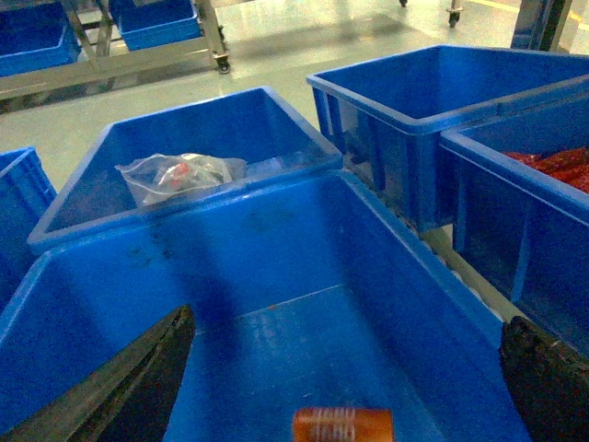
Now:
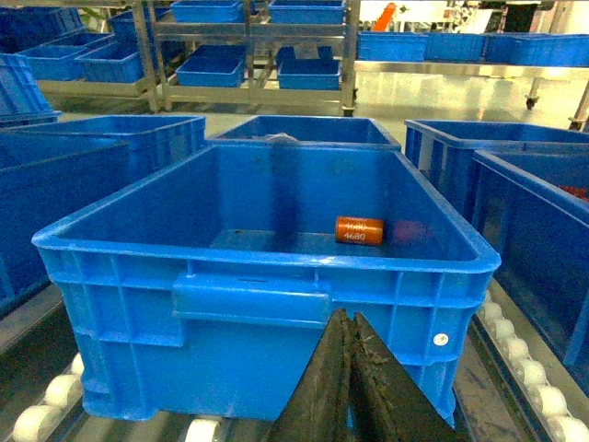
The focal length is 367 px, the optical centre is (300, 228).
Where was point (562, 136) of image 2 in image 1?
[498, 59]
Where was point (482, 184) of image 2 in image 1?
[466, 186]
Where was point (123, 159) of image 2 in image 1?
out of view
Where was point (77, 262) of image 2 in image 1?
out of view
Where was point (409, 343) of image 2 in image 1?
out of view
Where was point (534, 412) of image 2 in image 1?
out of view
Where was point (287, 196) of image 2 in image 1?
[202, 280]
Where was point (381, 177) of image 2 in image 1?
[328, 211]
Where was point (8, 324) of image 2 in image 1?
out of view
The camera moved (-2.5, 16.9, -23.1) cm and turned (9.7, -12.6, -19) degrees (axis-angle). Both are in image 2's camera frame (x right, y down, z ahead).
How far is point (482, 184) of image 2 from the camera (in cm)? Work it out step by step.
Same point in image 1: (466, 186)
Lens distortion: small
Corrected for the turn = (466, 186) rotated by (-9.7, 12.6, 19) degrees = (571, 325)
Shift in y = 325 - 184 = 141 px
Pixels from centre = 325 - 228 = 97 px
Depth = (focal length * move down - pixels from centre * move ahead) / shift = (367 * 16.9 - 97 * (-23.1)) / 141 = (6202.3 - (-2240.7)) / 141 = 8443 / 141 = 59.9 cm
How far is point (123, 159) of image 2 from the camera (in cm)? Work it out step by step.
Same point in image 1: out of view, so can't triangulate
Depth ≈ 68.6 cm
